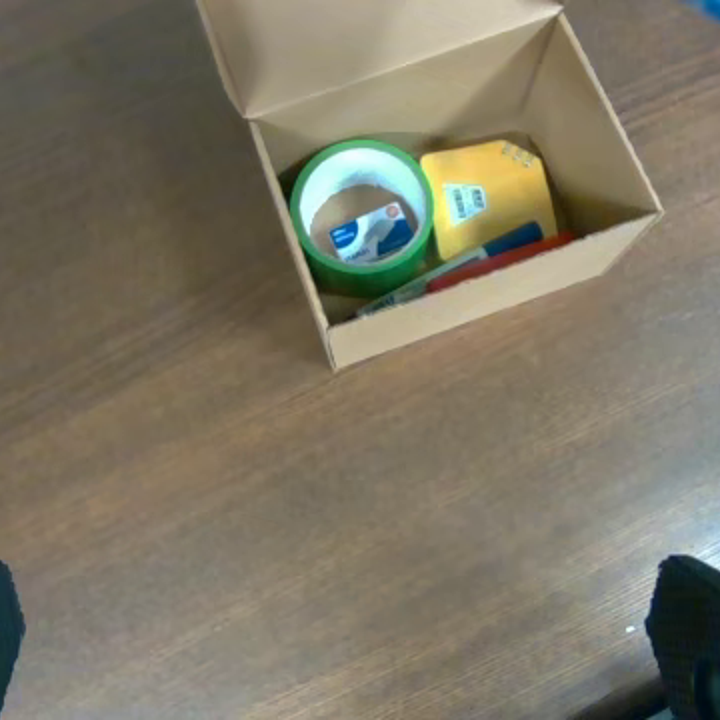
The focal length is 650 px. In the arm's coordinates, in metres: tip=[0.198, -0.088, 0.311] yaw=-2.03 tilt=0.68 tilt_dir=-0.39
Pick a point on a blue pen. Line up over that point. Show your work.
Blue pen: pixel (527, 233)
Where the gripper would land: (370, 529)
Gap right in the picture ~ 0.102 m
Gap up in the picture ~ 0.189 m
Picture right, in the arm's axes = (cos(yaw), sin(yaw)) = (cos(-2.03), sin(-2.03)) = (-0.443, -0.896)
Picture up, in the arm's axes = (-sin(yaw), cos(yaw)) = (0.896, -0.443)
Move = gap right * picture right + gap up * picture up = 0.102 * (-0.443, -0.896) + 0.189 * (0.896, -0.443) = (0.124, -0.175) m
Target = tip + move = (0.198, -0.088) + (0.124, -0.175) = (0.322, -0.263) m
Length of the move = sqrt(0.124**2 + (-0.175)**2) = 0.214 m
Lined up to begin with (within 0.02 m)? 0.214 >= 0.02, so no
